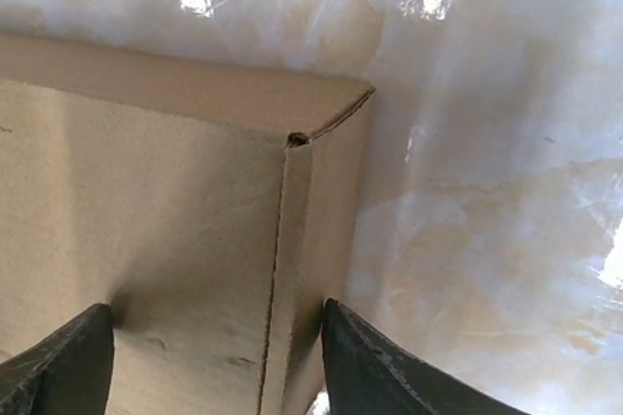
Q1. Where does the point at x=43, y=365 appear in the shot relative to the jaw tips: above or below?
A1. below

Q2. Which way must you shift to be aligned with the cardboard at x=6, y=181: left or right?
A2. left

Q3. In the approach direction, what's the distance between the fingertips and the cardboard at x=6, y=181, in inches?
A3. 1.0

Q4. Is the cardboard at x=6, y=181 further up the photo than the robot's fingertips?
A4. yes

